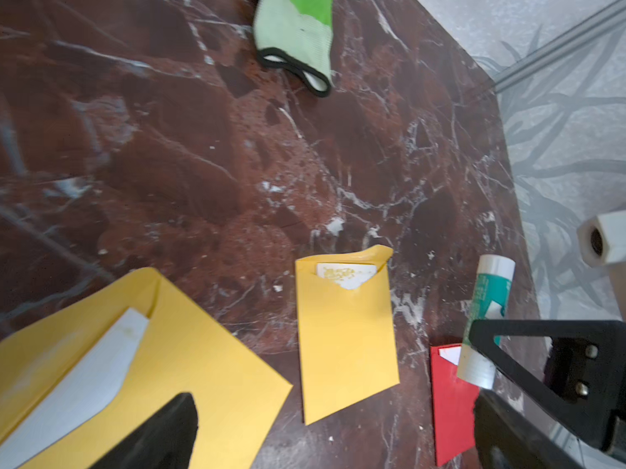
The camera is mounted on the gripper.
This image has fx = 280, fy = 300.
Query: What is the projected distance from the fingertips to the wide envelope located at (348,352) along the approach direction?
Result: About 11.0 centimeters.
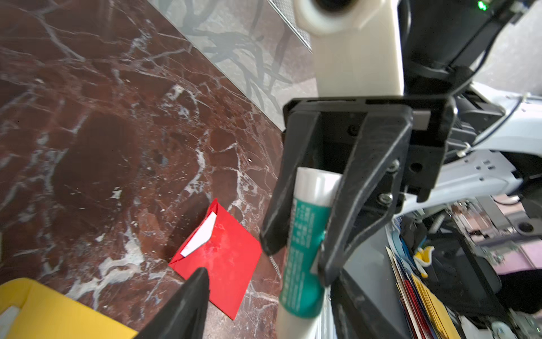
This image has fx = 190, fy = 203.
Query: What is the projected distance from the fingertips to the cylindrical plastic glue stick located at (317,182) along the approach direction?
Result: About 1.3 centimeters.
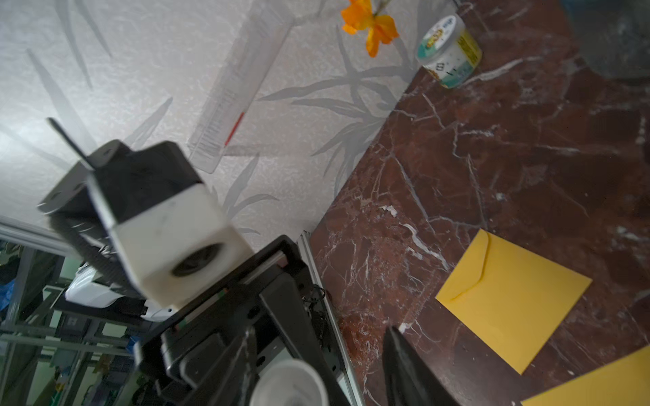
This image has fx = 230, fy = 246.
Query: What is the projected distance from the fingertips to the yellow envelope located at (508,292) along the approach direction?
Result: About 13.2 centimeters.
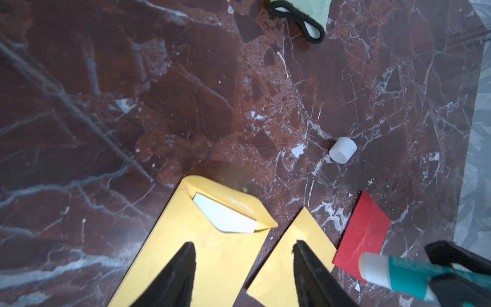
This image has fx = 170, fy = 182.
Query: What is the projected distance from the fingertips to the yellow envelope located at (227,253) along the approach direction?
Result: About 4.9 centimeters.
